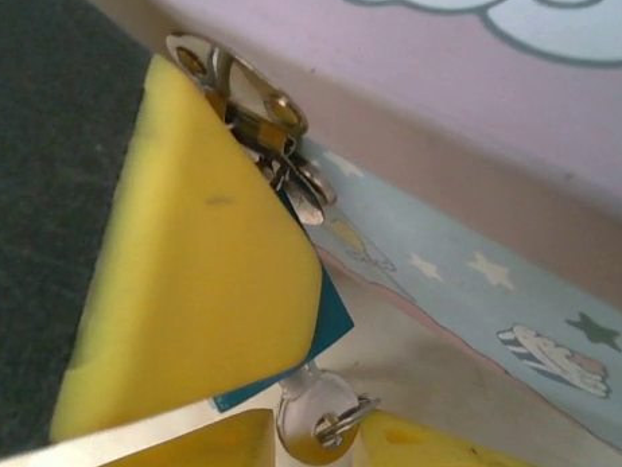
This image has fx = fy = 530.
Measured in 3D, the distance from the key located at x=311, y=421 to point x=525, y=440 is 6.1cm.
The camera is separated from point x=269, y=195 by 6.2cm.
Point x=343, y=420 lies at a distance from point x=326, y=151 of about 4.8cm.
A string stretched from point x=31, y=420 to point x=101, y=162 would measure 2.1cm.
